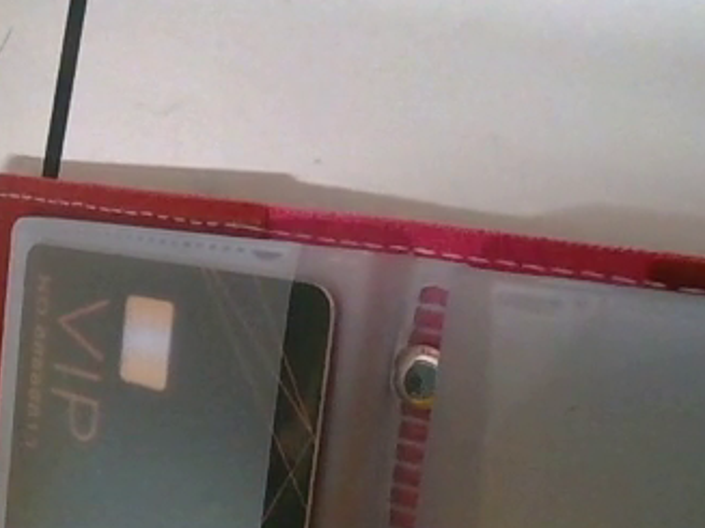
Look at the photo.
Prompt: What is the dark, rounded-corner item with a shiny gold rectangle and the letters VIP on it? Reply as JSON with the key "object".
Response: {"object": "card"}

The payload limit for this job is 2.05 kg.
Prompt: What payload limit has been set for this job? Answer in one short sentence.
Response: The payload limit is 2.05 kg.

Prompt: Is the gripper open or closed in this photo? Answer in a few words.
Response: Can't tell, no jaws visible

Prompt: Which sits closer to the camera, the black credit card seen at [156, 464] or the red card holder seen at [606, 276], in this frame? Tell me briefly.
Response: Closer: the red card holder

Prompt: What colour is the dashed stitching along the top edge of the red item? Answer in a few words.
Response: White or pale

Prompt: Tell me the distance from the viewpoint to the spot at pixel [628, 128]. Tell me briefly.
Response: Close to 3 inches.

